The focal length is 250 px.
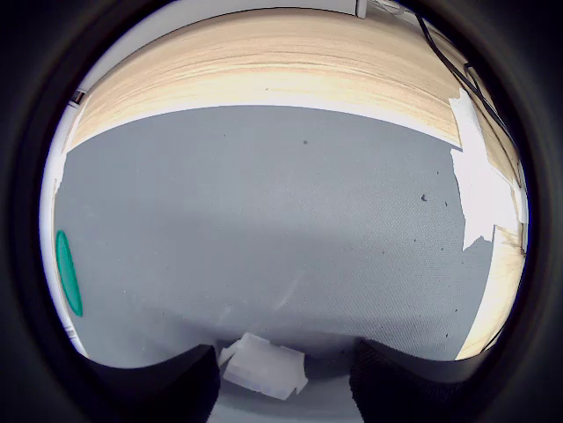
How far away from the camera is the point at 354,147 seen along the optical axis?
3.24 inches

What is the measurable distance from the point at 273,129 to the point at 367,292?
6.7 centimetres

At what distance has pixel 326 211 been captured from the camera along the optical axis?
8.2 centimetres

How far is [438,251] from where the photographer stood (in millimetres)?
76

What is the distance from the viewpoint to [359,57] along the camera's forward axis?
8.4 cm

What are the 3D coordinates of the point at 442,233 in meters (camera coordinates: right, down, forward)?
(0.061, 0.006, 0.076)

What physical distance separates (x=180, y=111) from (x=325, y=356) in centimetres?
12.0

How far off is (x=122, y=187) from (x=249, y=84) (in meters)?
0.077

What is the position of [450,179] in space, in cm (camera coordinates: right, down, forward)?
(6.9, -1.6, 7.6)

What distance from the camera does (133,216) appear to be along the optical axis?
0.303 ft

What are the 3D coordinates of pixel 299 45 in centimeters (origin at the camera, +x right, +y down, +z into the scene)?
(0.7, -8.3, 8.7)

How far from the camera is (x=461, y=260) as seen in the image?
0.242 ft

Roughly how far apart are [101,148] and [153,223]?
0.078 m

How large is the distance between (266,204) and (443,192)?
7.0 cm

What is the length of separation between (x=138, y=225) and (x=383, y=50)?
14.8 centimetres

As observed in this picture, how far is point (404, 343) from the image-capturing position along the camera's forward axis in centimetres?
7.5

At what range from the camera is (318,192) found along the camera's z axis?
8.3cm

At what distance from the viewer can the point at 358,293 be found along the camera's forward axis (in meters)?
0.080
